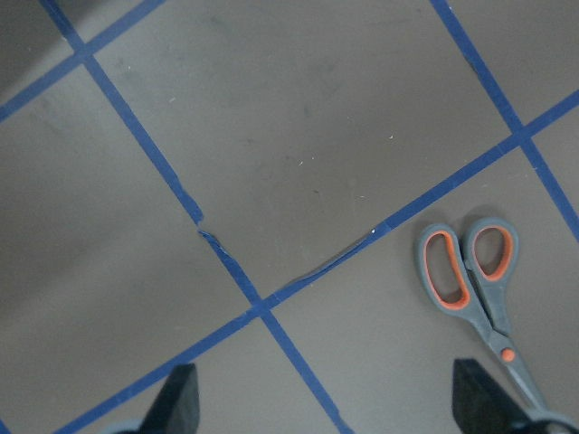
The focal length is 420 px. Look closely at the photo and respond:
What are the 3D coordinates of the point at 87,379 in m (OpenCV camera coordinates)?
(-0.164, 0.130, 0.338)

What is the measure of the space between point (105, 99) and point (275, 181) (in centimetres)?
14.2

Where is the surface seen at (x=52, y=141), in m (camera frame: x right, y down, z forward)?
(-0.181, -0.059, 0.319)

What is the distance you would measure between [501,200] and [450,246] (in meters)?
0.054

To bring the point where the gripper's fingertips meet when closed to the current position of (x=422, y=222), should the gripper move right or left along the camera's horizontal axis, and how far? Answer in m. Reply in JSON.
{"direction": "right", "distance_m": 0.089}

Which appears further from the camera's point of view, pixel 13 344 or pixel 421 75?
pixel 13 344

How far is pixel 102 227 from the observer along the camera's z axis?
32.5cm

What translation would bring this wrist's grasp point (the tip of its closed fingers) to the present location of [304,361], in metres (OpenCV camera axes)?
(-0.001, 0.056, 0.175)

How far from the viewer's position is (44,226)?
326 mm

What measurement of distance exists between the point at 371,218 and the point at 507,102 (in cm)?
13.2

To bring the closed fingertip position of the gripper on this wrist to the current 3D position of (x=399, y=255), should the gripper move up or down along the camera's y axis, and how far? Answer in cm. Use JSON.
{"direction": "up", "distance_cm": 2.9}

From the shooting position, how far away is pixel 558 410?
0.337m

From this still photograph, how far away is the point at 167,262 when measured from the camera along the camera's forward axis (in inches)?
12.91

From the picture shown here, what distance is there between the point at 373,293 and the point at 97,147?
240mm

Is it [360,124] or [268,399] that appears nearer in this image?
[360,124]

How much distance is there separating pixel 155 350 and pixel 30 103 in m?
0.213

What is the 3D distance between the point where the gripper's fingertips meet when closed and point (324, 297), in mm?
170

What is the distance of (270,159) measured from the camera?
31.8 cm

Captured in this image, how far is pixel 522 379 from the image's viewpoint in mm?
330

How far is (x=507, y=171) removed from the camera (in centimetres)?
31.7

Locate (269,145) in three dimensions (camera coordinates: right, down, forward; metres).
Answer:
(-0.016, -0.056, 0.317)

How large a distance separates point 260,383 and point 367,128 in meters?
0.218

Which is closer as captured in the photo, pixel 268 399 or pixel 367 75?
pixel 367 75

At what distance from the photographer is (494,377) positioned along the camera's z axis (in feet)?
1.102

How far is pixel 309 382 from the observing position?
0.337 meters
